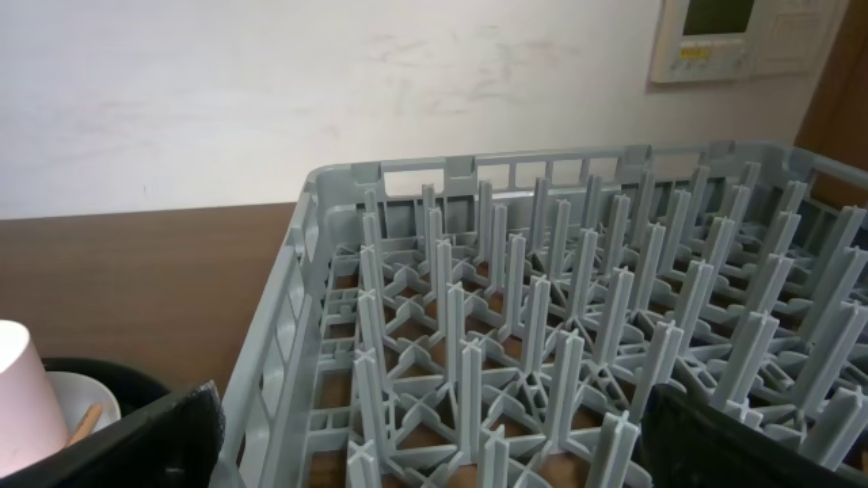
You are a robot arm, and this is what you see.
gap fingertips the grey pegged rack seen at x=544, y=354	248mm
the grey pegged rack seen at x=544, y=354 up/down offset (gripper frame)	down: 138mm
